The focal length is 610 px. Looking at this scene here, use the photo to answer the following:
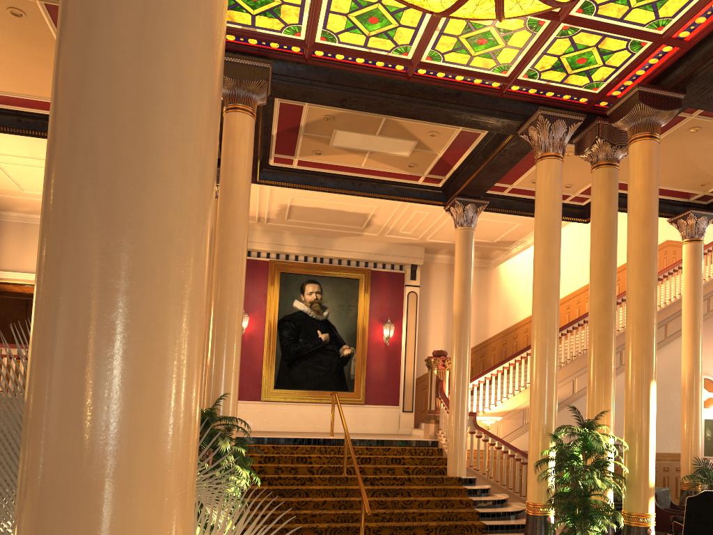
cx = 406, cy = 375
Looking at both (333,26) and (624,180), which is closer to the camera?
(333,26)

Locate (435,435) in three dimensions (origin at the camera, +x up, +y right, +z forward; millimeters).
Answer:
(-1162, 628, 11801)

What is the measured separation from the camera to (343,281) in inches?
601

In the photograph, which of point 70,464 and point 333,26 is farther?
point 333,26

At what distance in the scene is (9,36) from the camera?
7007 mm

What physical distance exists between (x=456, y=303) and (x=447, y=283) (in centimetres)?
552

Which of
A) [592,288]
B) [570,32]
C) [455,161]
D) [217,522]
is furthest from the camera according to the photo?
[455,161]

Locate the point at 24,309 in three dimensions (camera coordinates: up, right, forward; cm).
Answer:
(170, -988, 1570)

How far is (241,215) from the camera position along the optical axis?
6.81 meters

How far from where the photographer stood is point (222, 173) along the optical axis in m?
6.82

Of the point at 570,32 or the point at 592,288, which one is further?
the point at 592,288

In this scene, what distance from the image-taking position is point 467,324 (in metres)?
10.8

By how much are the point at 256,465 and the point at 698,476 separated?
761 centimetres

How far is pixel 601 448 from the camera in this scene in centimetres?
700

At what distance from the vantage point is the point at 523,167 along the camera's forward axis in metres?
10.2

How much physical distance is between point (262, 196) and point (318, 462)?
5598 millimetres

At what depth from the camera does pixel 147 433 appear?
1.22 meters

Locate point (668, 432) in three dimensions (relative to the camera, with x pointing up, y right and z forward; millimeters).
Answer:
(-1251, 5829, 13330)

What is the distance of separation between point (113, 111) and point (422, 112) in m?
7.29

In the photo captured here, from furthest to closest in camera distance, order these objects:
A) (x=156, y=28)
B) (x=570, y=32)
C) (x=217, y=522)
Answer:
(x=570, y=32), (x=217, y=522), (x=156, y=28)

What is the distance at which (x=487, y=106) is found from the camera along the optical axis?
7882 millimetres

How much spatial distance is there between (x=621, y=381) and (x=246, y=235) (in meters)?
9.17

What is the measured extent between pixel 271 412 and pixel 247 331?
6.71 feet
